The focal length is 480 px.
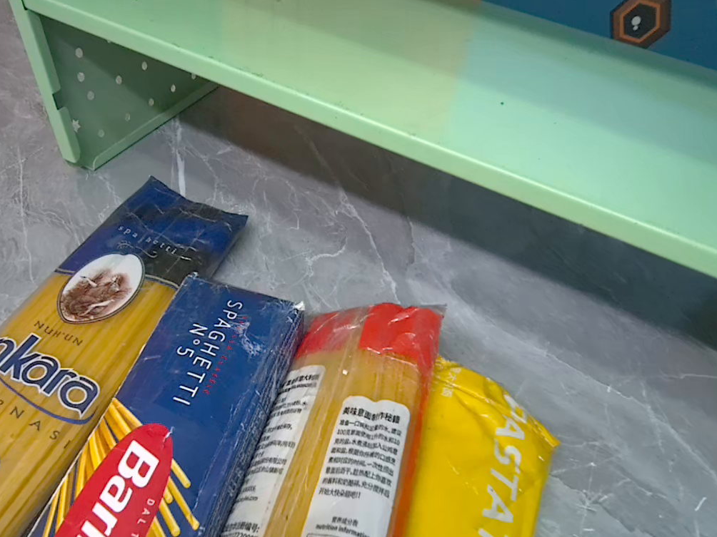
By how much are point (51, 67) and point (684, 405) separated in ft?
1.50

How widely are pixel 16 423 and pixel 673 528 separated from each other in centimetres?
33.0

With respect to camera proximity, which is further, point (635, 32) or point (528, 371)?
point (635, 32)

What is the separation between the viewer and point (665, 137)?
10.50 inches

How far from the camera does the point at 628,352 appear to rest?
13.27 inches

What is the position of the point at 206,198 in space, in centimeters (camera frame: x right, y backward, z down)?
(-12.2, -37.7, -5.1)

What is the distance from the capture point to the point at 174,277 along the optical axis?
0.28 meters

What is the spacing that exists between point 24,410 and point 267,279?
0.16 meters

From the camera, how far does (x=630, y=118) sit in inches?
10.82

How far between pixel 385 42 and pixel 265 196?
0.484 ft

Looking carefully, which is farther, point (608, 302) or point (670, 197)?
point (608, 302)

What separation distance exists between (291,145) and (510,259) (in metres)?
0.21

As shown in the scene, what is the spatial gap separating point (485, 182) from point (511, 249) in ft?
0.58

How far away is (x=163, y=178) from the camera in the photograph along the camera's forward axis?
38.5 centimetres

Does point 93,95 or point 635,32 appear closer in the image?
point 93,95

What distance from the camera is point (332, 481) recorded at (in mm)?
195

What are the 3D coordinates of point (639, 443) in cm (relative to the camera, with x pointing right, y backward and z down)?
(16.3, -28.9, 9.7)

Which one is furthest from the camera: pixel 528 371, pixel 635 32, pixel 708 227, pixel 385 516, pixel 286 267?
pixel 635 32

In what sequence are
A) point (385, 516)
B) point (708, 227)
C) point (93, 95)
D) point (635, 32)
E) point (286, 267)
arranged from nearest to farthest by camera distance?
point (385, 516) < point (708, 227) < point (286, 267) < point (93, 95) < point (635, 32)

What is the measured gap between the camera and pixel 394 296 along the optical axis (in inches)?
13.30

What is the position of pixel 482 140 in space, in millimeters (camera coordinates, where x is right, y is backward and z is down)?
(57, -239, -56)

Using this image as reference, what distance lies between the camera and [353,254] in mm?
360

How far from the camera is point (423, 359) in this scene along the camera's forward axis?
0.802 ft
